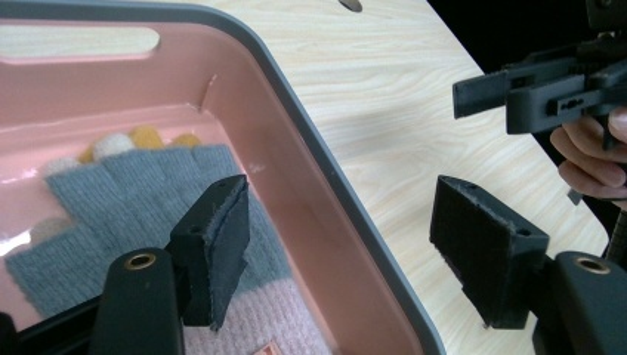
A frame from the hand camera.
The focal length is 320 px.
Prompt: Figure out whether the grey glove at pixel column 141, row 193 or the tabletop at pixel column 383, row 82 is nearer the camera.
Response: the grey glove

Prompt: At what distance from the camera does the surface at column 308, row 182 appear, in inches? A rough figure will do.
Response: about 8 inches

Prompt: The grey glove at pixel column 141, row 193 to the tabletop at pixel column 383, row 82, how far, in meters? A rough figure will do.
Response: about 0.35 meters

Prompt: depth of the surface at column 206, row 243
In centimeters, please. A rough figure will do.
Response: about 7 centimeters

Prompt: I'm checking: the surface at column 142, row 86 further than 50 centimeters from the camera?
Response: no

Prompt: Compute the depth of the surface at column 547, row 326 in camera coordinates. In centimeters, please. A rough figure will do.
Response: about 6 centimeters

